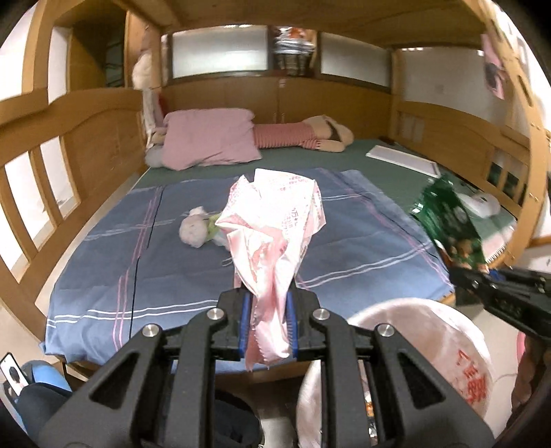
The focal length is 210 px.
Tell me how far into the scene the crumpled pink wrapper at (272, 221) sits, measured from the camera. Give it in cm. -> Roughly 10.8 cm.
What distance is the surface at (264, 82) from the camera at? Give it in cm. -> Roughly 128.8 cm.
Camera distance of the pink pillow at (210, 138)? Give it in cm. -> Roughly 96.2 cm.
